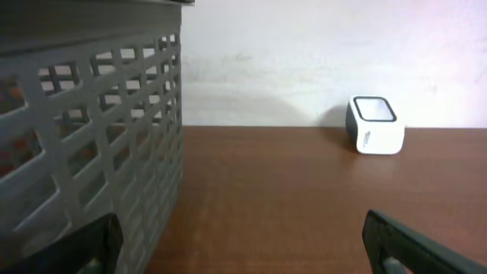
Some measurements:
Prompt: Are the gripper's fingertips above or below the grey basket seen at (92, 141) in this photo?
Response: Below.

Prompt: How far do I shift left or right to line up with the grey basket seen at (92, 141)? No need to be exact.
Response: 9 centimetres left.

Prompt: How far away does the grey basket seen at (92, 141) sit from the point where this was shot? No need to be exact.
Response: 15 centimetres.

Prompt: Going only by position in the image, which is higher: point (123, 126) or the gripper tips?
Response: Point (123, 126).

